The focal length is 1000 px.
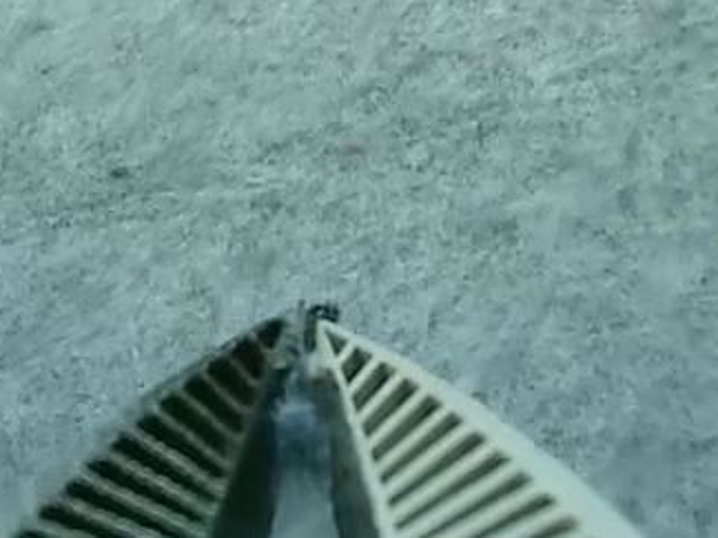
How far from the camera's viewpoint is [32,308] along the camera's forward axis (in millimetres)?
256

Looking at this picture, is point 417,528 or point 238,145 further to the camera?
point 238,145

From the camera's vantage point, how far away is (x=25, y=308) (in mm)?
257

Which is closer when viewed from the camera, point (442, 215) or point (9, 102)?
point (442, 215)

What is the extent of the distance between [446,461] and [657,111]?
12.9 cm

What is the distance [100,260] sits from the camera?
254 mm

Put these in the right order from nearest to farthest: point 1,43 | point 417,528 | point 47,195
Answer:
point 417,528, point 47,195, point 1,43

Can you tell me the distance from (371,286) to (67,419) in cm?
8.0

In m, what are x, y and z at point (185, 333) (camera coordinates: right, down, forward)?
(-0.041, 0.015, 0.236)

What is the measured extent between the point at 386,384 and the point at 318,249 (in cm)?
11.4

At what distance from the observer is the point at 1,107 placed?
0.289m

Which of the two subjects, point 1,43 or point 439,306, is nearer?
point 439,306

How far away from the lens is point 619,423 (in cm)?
19.1

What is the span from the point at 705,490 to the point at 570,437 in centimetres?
2.5

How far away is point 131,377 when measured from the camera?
0.237m

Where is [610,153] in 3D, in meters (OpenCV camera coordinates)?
(0.053, -0.024, 0.209)

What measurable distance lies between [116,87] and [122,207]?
3.8cm

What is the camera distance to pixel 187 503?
99 mm

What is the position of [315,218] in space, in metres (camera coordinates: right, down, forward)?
(-0.010, -0.012, 0.232)

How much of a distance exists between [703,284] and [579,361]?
1.10 inches

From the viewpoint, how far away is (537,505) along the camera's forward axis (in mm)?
95

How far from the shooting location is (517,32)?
0.228 metres

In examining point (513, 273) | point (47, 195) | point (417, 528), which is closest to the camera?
point (417, 528)
